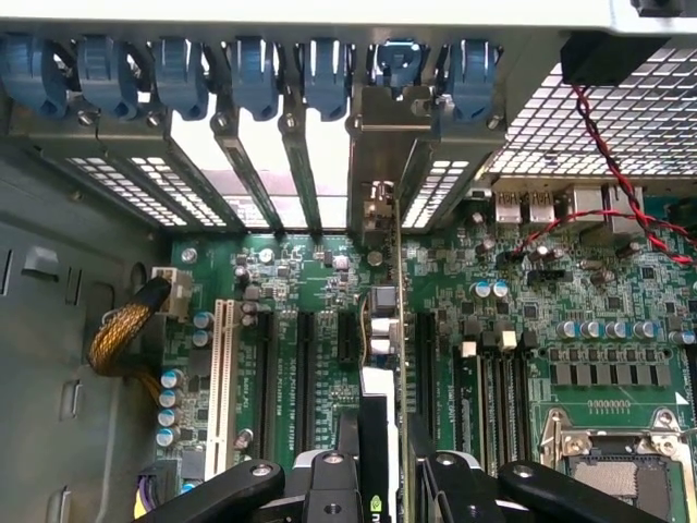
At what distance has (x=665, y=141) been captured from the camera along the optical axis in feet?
0.559

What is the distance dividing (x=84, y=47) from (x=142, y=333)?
0.137m

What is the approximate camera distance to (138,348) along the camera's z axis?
20.3 centimetres

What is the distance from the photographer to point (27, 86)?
115mm

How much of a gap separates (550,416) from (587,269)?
0.266 feet

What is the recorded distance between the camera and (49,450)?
0.487ft

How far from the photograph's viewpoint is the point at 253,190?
6.83 inches

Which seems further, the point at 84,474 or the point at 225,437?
the point at 225,437

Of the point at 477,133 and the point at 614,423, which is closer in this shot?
the point at 477,133

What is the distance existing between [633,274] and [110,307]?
0.264m

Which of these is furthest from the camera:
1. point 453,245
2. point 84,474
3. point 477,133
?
point 453,245

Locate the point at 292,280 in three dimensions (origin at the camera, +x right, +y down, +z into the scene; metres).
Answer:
(-0.029, 0.007, 0.229)

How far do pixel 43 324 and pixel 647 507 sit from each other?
0.277 metres

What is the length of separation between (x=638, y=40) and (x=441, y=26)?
0.044m

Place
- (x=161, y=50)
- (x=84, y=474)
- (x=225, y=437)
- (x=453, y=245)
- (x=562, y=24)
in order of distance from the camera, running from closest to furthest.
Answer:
(x=562, y=24) → (x=161, y=50) → (x=84, y=474) → (x=225, y=437) → (x=453, y=245)

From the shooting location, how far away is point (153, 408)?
21.5 centimetres

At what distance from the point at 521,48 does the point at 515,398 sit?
0.557ft

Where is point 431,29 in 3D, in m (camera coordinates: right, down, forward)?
(0.018, -0.050, 0.090)

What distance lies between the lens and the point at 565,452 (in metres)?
0.211

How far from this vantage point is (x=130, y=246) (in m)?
0.202

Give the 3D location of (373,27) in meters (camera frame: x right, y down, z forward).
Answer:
(0.005, -0.051, 0.090)

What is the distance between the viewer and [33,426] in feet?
0.462
